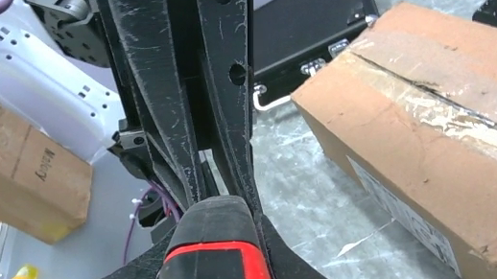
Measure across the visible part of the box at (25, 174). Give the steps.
True span ≈ 17.9 cm
Edges: (1, 221), (46, 136)
Span in the image = √((46 - 1)² + (221 - 136)²) = 96 px
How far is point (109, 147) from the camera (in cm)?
50.3
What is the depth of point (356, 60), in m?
0.393
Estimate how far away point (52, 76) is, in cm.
44.8
